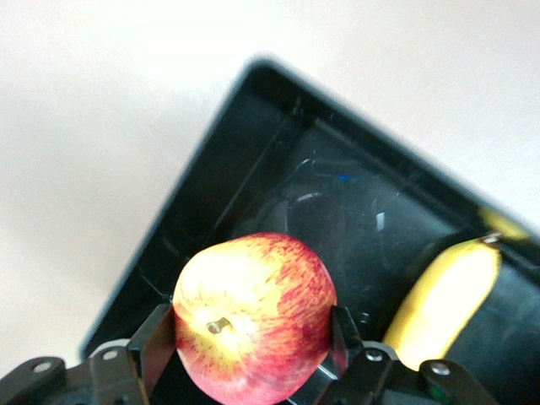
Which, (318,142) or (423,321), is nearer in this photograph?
(423,321)

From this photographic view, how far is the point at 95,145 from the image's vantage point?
32.1cm

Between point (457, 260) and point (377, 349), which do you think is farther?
point (457, 260)

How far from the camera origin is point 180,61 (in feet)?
0.945

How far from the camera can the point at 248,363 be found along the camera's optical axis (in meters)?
0.130

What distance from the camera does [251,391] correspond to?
5.16 inches

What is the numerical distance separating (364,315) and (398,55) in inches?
8.20

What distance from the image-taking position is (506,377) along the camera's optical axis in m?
0.253

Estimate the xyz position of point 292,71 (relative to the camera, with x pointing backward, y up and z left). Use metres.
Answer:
(-0.266, 0.110, -0.016)

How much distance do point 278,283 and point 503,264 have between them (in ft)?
0.670

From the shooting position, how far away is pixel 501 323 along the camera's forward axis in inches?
9.81

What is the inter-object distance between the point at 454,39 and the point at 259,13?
151mm

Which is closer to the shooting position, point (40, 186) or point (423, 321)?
point (423, 321)

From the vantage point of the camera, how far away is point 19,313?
1.241 feet

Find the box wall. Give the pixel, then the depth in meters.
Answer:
(211, 194), 0.245 meters

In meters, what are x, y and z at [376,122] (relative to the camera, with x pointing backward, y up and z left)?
(-0.255, 0.065, -0.081)

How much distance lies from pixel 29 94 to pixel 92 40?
94 millimetres

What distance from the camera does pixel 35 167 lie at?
0.345 metres

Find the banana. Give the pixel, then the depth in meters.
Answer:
(439, 295), 0.228 meters
